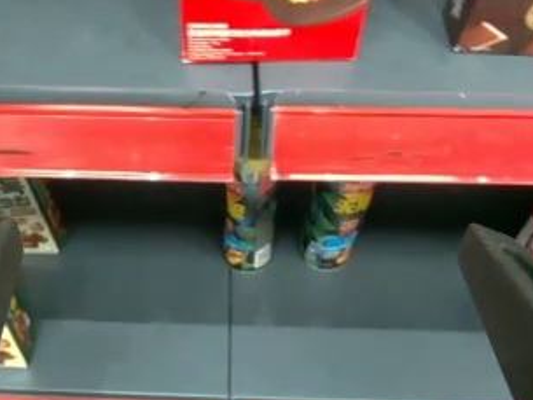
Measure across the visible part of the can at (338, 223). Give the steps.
Real size ≈ 6.1 cm
Edge pixels: (309, 216), (358, 229)
Apparent size = √((358 - 309)² + (229 - 216)²) = 51 px
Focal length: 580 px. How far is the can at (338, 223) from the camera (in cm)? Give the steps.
Distance = focal length · real size / apparent size = 580 · 6.1 / 51 = 69.4 cm
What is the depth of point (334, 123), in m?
0.312
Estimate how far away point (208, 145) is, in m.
0.319
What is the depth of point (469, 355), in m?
0.699
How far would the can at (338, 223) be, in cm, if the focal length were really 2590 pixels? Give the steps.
Distance = focal length · real size / apparent size = 2590 · 6.1 / 51 = 309.8 cm
